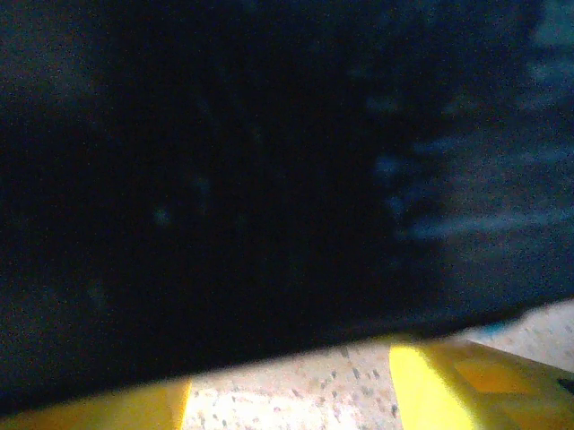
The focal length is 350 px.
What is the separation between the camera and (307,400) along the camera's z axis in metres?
0.112

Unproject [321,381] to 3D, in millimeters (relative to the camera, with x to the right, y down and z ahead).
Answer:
(11, 54, 112)

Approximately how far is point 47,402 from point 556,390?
3.40 inches

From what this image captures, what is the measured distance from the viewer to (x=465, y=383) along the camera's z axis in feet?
0.208

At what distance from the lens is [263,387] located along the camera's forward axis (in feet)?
0.357

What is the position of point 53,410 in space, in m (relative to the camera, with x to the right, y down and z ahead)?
(-0.039, 0.033, 0.058)

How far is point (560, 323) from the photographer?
0.130 m

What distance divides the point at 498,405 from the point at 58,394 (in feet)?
0.240

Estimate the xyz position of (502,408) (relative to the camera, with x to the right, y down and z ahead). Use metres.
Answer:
(0.035, 0.031, 0.056)

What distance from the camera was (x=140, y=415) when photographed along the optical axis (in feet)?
0.206

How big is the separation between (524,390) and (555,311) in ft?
0.294

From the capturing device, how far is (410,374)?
0.079 m

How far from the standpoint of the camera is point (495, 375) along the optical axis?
0.226 ft

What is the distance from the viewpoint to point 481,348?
0.074m

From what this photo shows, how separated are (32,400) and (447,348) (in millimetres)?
79

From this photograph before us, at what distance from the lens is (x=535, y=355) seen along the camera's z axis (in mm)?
129
